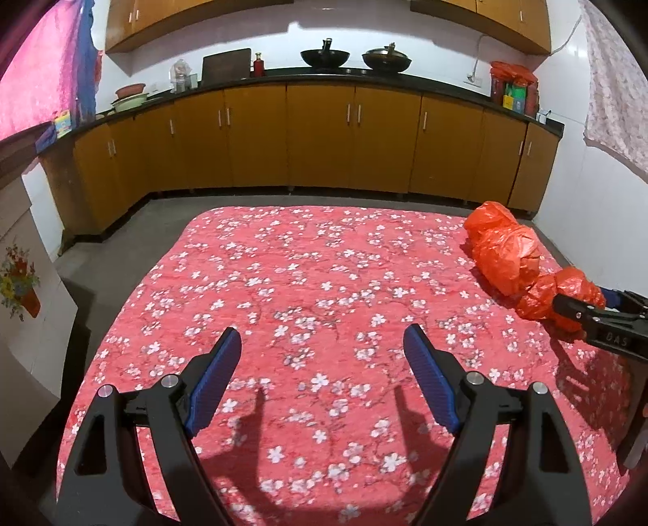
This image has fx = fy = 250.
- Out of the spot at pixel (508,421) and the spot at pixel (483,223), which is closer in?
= spot at pixel (508,421)
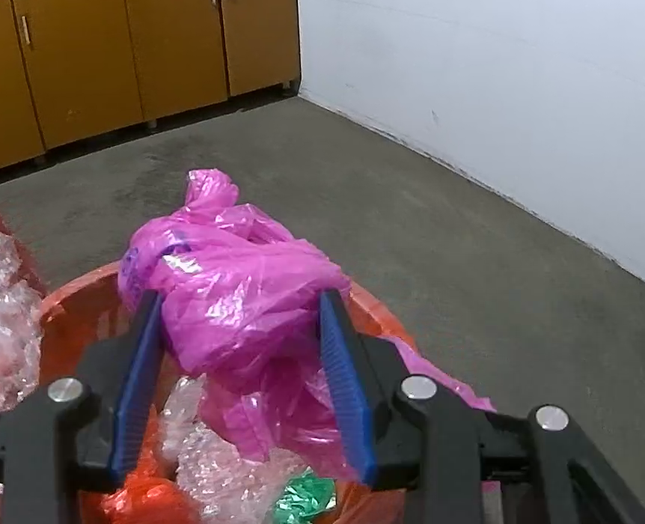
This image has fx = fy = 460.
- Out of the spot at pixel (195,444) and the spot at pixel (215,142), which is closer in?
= spot at pixel (195,444)
